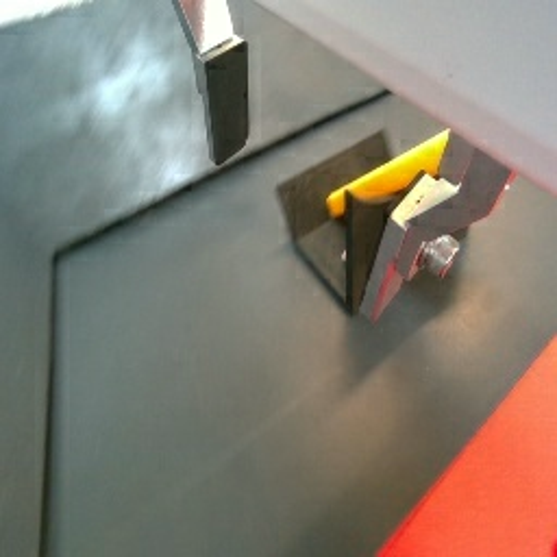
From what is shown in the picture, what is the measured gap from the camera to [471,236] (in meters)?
0.276

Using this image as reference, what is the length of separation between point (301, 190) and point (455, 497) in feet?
0.717

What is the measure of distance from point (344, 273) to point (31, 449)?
225 millimetres

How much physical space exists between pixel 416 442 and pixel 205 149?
320 mm

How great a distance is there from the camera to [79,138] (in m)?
0.367

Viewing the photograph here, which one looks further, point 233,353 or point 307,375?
point 233,353

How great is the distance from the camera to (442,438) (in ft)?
0.603

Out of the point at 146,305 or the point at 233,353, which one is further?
the point at 146,305

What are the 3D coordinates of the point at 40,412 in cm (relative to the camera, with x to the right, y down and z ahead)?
(-15.4, 6.6, 22.5)

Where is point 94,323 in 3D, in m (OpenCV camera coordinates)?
(-0.150, 0.027, 0.286)

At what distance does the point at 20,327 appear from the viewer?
26.0 cm

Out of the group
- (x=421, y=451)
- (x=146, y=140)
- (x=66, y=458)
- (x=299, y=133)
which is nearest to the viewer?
(x=421, y=451)

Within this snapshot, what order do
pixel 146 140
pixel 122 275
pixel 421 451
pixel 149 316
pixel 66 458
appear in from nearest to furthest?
1. pixel 421 451
2. pixel 66 458
3. pixel 149 316
4. pixel 122 275
5. pixel 146 140

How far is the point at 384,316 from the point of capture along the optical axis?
0.240 metres

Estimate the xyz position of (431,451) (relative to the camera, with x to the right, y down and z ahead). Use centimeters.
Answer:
(8.6, 6.8, 18.1)

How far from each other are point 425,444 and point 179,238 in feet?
0.842

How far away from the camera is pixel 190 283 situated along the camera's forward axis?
29.6 centimetres

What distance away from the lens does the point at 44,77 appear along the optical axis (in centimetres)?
36.6

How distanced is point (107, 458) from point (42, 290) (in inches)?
6.22

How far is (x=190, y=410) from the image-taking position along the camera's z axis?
0.724 feet

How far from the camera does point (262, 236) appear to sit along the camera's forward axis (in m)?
0.321

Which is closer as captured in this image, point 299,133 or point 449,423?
point 449,423

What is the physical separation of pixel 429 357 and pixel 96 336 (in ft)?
0.822
